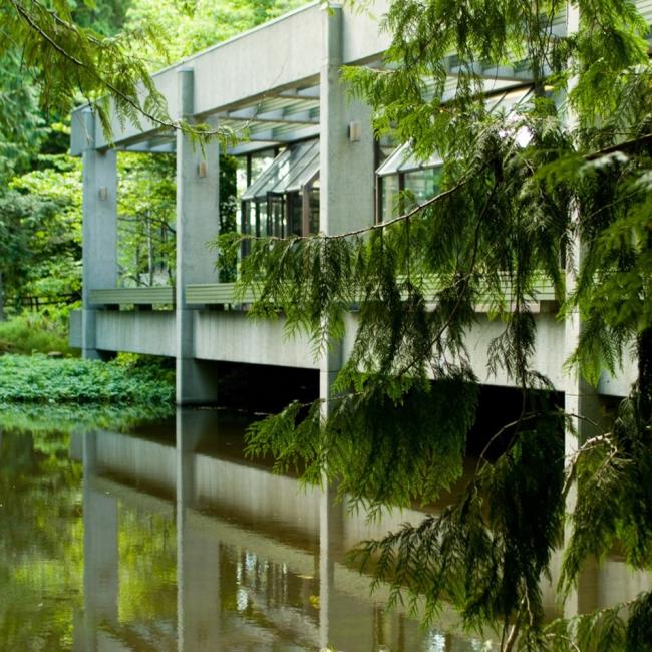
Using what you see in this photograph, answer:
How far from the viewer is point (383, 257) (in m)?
4.07

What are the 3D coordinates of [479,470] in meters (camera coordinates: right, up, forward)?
(0.48, -0.45, 3.67)

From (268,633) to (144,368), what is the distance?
19360 millimetres

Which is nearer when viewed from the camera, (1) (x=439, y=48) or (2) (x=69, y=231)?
(1) (x=439, y=48)

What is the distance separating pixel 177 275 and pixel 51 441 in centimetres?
566

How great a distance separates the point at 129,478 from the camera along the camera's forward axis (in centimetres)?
1410

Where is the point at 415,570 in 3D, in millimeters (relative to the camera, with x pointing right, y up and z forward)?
(273, -743, 3619)

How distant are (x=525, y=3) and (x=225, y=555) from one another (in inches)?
259

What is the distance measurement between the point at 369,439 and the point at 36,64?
309 centimetres

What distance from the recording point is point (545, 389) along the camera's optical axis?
12.4ft

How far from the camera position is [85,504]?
40.6ft

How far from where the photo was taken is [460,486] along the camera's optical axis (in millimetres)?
13203

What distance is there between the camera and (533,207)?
11.9 feet

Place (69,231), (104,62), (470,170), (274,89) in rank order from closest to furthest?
(470,170) < (104,62) < (274,89) < (69,231)

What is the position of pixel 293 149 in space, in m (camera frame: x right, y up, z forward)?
(-0.76, 4.09, 27.61)

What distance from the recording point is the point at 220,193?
96.9 ft

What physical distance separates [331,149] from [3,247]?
59.8ft

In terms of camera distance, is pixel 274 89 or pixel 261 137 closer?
pixel 274 89

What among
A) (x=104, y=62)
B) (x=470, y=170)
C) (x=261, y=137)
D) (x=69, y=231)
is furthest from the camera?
(x=69, y=231)

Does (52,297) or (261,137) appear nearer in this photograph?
(261,137)

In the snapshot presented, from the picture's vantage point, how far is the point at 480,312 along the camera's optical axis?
1384 centimetres

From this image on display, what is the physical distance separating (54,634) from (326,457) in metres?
4.18

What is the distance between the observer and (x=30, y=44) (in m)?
5.70
